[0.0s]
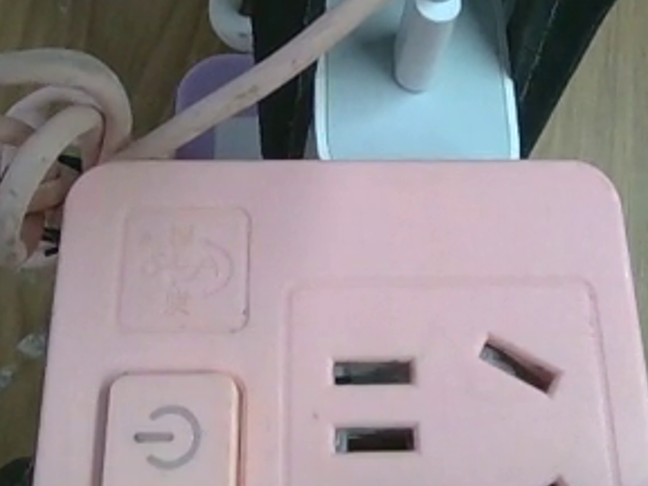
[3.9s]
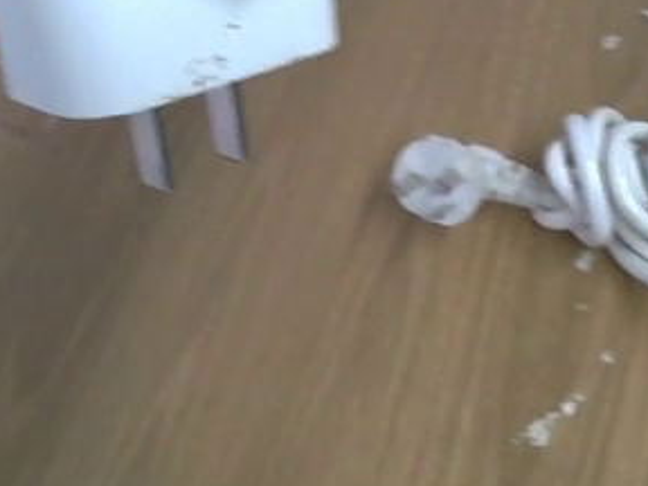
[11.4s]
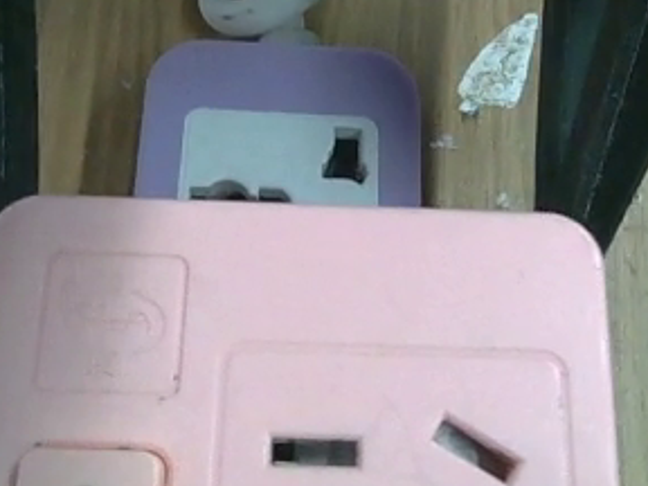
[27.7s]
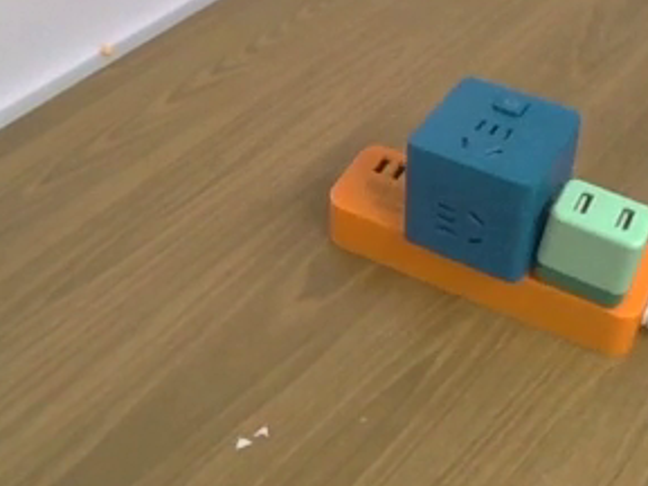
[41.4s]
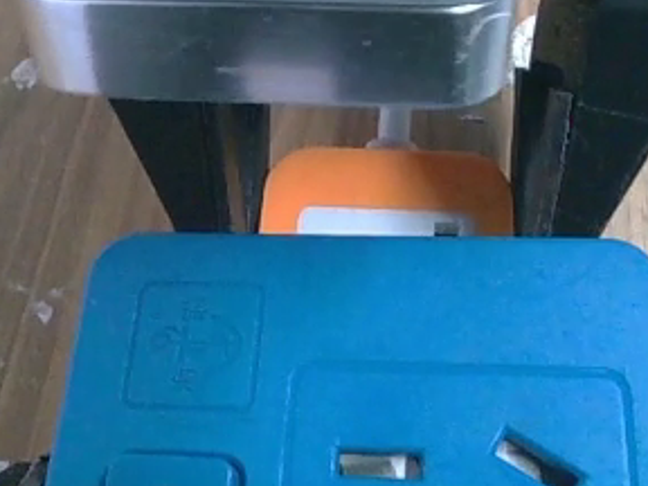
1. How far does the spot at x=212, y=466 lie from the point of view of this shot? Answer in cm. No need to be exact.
approx. 8 centimetres
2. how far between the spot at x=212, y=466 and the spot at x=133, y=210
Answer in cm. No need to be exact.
approx. 13 centimetres
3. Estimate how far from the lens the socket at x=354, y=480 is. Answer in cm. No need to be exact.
approx. 8 centimetres
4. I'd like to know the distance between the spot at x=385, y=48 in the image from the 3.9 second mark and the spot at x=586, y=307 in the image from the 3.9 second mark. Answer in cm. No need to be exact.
approx. 16 centimetres
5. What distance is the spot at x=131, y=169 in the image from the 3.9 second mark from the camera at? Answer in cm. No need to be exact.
approx. 42 centimetres
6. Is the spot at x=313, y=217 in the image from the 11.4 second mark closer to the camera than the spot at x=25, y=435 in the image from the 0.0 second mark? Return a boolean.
true
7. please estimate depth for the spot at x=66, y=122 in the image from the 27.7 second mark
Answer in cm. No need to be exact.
approx. 53 centimetres
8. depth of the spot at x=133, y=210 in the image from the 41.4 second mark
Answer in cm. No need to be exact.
approx. 21 centimetres
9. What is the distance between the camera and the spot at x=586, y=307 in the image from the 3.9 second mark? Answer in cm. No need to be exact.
approx. 33 centimetres
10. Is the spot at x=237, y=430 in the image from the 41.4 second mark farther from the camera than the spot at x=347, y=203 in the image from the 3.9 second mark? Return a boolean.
false
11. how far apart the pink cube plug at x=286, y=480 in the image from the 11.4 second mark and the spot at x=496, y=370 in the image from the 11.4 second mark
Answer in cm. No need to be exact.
approx. 2 centimetres
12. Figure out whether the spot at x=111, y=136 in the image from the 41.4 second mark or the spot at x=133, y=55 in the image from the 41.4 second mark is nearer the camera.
the spot at x=133, y=55 in the image from the 41.4 second mark
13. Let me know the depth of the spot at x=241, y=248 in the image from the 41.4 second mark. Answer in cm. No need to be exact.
approx. 9 centimetres
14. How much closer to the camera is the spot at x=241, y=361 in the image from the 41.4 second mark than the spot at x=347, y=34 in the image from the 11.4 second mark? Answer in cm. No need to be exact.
11 centimetres
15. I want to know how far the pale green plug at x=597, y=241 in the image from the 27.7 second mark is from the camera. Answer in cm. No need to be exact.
approx. 37 centimetres
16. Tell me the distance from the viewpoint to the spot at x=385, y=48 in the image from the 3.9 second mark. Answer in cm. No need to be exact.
approx. 41 centimetres
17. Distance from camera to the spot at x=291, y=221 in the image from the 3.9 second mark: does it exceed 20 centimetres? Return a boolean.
true
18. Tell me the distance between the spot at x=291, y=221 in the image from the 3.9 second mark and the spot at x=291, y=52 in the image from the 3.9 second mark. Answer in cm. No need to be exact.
approx. 27 centimetres
